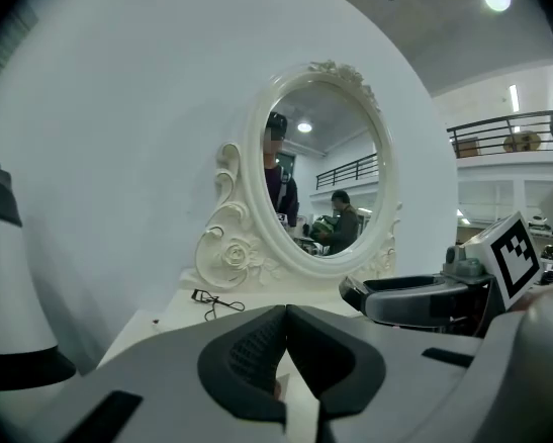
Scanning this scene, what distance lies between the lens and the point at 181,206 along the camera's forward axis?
318mm

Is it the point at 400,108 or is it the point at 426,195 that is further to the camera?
the point at 426,195

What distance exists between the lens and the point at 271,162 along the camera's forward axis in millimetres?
372

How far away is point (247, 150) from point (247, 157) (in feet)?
0.053

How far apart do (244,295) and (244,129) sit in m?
0.372

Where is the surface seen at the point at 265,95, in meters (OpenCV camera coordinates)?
(-0.030, -0.308, 0.320)

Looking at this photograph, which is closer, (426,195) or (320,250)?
(320,250)

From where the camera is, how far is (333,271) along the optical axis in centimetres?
39.3

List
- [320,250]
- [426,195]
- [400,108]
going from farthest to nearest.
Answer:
[426,195]
[400,108]
[320,250]

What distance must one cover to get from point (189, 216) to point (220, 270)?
0.457 feet

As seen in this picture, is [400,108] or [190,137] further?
[400,108]

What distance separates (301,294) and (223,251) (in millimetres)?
233

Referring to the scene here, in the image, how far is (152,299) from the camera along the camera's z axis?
0.963ft

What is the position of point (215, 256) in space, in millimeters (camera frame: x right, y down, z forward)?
(-128, 72, 308)

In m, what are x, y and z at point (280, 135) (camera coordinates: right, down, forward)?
(0.009, -0.227, 0.376)

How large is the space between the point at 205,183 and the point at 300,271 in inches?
12.13

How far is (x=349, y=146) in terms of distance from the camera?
0.465 m

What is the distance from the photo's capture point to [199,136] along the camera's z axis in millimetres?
319

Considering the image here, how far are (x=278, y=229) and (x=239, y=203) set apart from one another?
0.101 meters

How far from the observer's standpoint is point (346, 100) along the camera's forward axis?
0.442 meters

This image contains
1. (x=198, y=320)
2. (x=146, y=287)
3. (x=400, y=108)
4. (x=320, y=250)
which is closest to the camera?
(x=198, y=320)

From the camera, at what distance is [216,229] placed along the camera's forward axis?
12.20 inches

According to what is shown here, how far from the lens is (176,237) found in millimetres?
316
